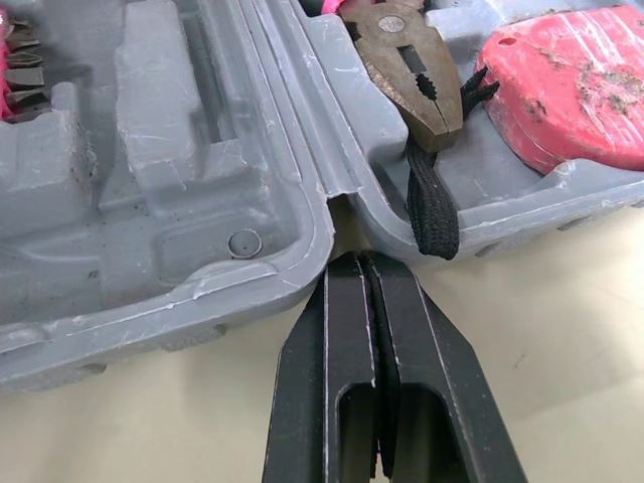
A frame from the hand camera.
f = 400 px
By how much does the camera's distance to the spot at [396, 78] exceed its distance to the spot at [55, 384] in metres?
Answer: About 0.029 meters further away.
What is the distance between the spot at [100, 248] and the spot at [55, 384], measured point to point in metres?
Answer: Approximately 0.031 meters.
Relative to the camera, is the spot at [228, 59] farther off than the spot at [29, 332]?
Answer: yes
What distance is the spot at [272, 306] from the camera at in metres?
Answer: 0.080 meters.
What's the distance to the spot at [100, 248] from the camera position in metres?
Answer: I'd say 0.094 meters.
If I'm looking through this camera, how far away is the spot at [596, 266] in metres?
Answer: 0.101 meters or so.
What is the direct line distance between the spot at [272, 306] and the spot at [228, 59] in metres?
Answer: Best guess: 0.077 meters.
